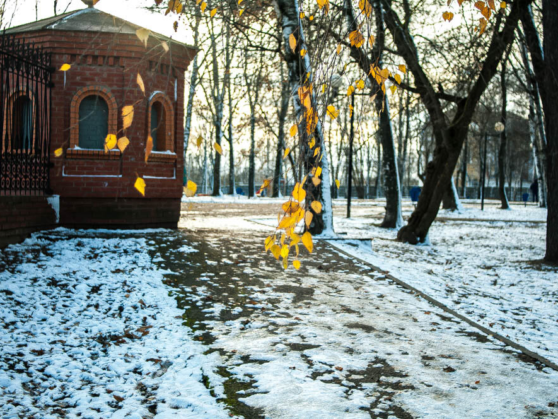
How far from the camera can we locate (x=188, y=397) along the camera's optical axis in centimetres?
335

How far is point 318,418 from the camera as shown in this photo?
3.02m

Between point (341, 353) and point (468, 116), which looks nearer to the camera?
point (341, 353)

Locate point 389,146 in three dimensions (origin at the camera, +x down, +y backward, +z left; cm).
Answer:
(-183, -1374, -319)

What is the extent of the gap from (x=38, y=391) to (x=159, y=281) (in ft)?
9.02

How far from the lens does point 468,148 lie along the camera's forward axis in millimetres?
40901

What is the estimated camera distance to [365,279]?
6858 mm

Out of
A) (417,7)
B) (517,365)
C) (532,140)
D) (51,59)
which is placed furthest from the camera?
(532,140)

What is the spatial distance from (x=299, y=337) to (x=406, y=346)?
0.98 meters

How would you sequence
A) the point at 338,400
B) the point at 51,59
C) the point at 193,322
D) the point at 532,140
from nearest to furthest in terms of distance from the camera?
the point at 338,400, the point at 193,322, the point at 51,59, the point at 532,140

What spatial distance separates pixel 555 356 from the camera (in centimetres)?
431

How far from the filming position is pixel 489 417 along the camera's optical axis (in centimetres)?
306

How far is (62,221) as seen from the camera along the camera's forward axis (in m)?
8.96

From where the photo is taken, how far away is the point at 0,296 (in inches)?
205

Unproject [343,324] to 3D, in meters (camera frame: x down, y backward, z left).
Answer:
(1.18, -4.93, -0.67)

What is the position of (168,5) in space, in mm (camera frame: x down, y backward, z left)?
(-1088, -2561, 590)

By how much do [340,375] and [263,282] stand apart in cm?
281

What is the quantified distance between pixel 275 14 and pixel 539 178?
22.2 m

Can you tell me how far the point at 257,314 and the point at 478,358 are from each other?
87.2 inches

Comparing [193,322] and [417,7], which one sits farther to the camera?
[417,7]

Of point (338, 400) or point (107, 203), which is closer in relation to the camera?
point (338, 400)

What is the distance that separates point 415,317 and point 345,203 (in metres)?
26.4

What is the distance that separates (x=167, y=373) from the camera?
12.4 ft
